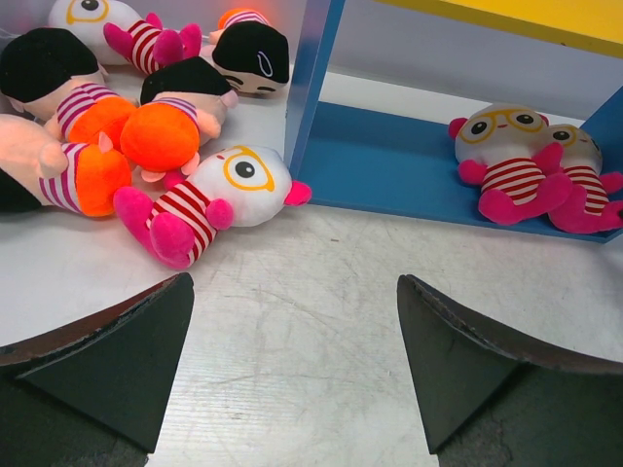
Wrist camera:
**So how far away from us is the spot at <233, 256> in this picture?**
Depth: 0.444 meters.

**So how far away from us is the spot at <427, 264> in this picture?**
Depth: 0.495 meters.

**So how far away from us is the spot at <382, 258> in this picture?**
Depth: 0.486 meters.

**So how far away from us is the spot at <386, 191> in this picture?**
Depth: 0.533 meters.

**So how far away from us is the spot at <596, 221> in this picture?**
Depth: 0.523 meters.

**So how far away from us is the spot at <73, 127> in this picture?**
Depth: 0.426 meters.

